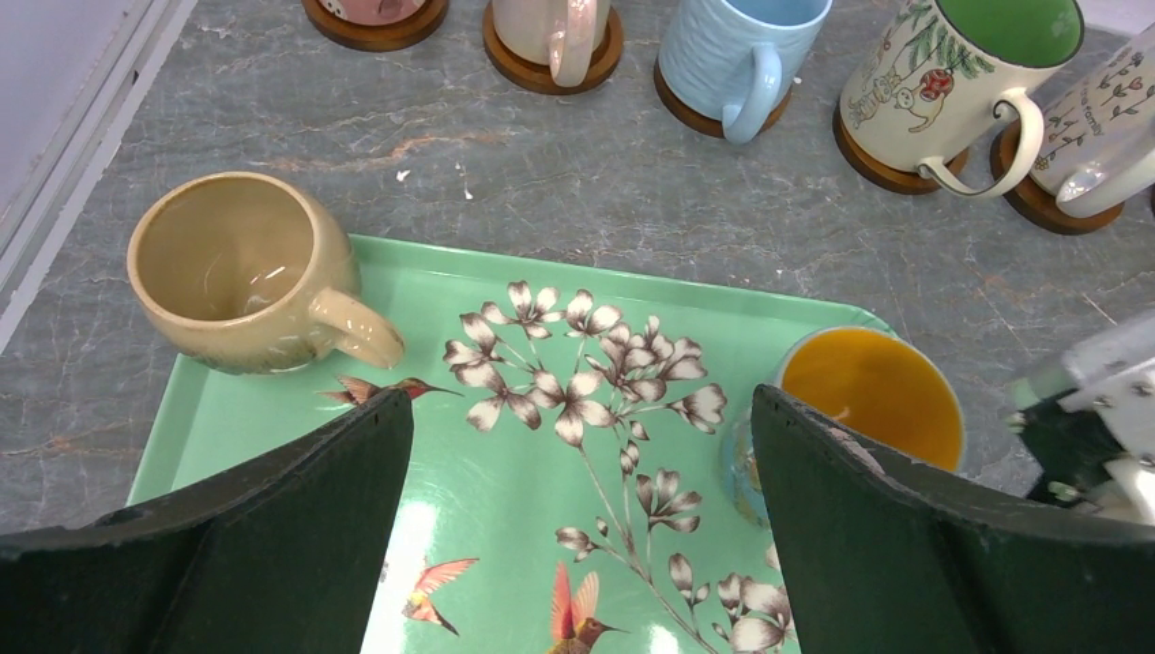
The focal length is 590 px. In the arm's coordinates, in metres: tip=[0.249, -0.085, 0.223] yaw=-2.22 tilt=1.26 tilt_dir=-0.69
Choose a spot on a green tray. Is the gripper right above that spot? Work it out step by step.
Green tray: pixel (507, 504)
Spot straight below the gripper: (534, 491)
Offset right in the picture ≈ -0.015 m
Offset up in the picture ≈ -0.008 m
Picture right, in the arm's axes = (cos(yaw), sin(yaw)) = (cos(-2.22), sin(-2.22)) = (-0.605, -0.797)
Picture up, in the arm's axes = (-sin(yaw), cos(yaw)) = (0.797, -0.605)
Move = offset right · picture right + offset up · picture up = -0.015 · (-0.605, -0.797) + (-0.008) · (0.797, -0.605) = (0.003, 0.017) m
Goal = tip + move = (0.249, -0.085) + (0.003, 0.017) = (0.252, -0.068) m
Length of the move = √(0.003² + 0.017²) = 0.017 m
Lined up (within 0.02 m)? 0.017 < 0.02, so yes
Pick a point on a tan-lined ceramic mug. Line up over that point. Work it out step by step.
Tan-lined ceramic mug: pixel (243, 265)
Spot straight below the gripper: (534, 491)
Offset right in the picture ≈ -0.174 m
Offset up in the picture ≈ 0.122 m
Picture right, in the arm's axes = (cos(yaw), sin(yaw)) = (cos(-2.22), sin(-2.22)) = (-0.605, -0.797)
Picture up, in the arm's axes = (-sin(yaw), cos(yaw)) = (0.797, -0.605)
Move = offset right · picture right + offset up · picture up = -0.174 · (-0.605, -0.797) + 0.122 · (0.797, -0.605) = (0.203, 0.065) m
Goal = tip + move = (0.249, -0.085) + (0.203, 0.065) = (0.452, -0.020) m
Length of the move = √(0.203² + 0.065²) = 0.213 m
Lined up before the move (within 0.02 m)? 0.213 ≥ 0.02, so no
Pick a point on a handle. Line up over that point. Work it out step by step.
Handle: pixel (371, 341)
Spot straight below the gripper: (534, 491)
Offset right in the picture ≈ -0.087 m
Offset up in the picture ≈ 0.065 m
Picture right, in the arm's axes = (cos(yaw), sin(yaw)) = (cos(-2.22), sin(-2.22)) = (-0.605, -0.797)
Picture up, in the arm's axes = (-sin(yaw), cos(yaw)) = (0.797, -0.605)
Move = offset right · picture right + offset up · picture up = -0.087 · (-0.605, -0.797) + 0.065 · (0.797, -0.605) = (0.104, 0.030) m
Goal = tip + move = (0.249, -0.085) + (0.104, 0.030) = (0.353, -0.055) m
Length of the move = √(0.104² + 0.030²) = 0.108 m
Lined up before the move (within 0.02 m)? 0.108 ≥ 0.02, so no
